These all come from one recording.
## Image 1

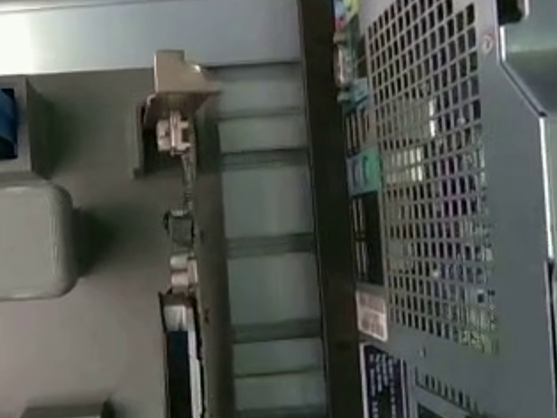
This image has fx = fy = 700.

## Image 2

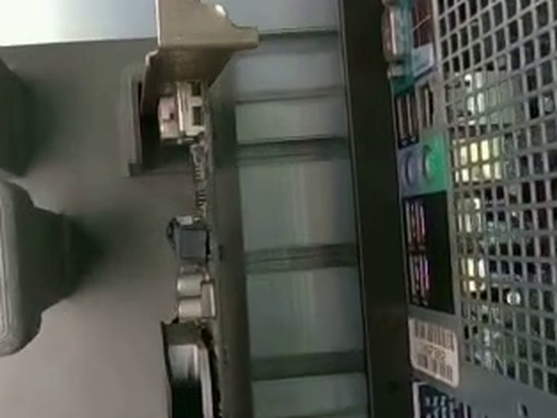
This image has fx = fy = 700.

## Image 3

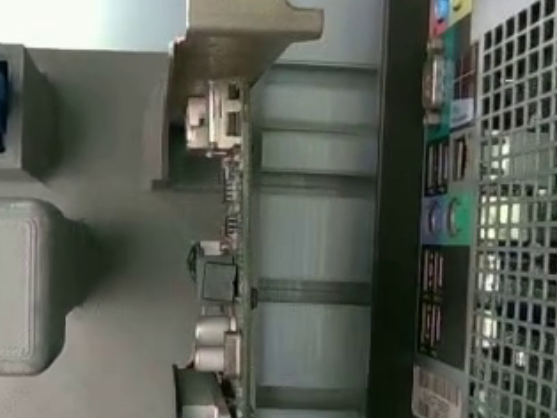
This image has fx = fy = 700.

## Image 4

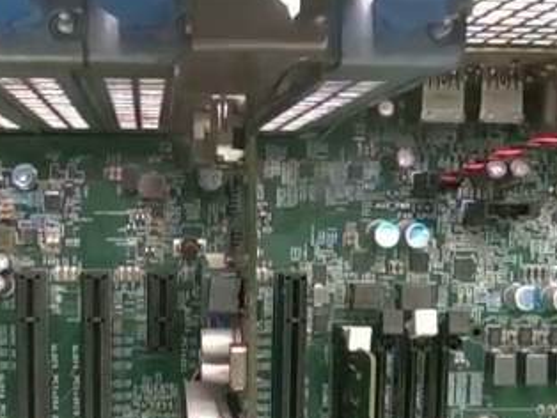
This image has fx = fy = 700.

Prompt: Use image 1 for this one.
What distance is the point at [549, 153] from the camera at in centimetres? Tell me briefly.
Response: Its depth is about 16.4 cm.

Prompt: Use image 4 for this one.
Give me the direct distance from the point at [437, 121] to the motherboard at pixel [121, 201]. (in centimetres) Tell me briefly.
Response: approx 9.9 cm

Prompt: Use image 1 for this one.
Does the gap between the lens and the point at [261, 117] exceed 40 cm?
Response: no

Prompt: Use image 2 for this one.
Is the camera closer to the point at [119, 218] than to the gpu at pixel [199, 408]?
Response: no

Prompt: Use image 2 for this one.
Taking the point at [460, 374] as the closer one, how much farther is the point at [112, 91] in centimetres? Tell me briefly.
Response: It's 3.3 cm farther away.

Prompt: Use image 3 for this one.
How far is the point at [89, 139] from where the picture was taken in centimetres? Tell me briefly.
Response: It's 24.5 cm away.

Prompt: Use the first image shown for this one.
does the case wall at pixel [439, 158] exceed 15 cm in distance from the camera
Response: yes

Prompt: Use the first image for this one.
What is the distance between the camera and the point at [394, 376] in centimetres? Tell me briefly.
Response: It's roughly 31.3 cm from the lens.

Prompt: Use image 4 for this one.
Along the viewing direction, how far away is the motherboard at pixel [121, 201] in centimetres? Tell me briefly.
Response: 21.7 cm, roughly.

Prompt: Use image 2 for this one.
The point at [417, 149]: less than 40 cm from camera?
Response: yes

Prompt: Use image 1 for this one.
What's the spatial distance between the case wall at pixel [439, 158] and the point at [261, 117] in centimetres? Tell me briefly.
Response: Around 12.3 cm, point to point.

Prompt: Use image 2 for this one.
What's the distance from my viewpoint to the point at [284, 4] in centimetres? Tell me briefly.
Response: Roughly 26.3 cm.

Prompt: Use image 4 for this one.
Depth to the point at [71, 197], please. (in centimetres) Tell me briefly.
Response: The point at [71, 197] sits about 21.4 cm away.

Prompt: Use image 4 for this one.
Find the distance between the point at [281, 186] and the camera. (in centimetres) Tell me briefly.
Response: It's about 22.6 cm away.

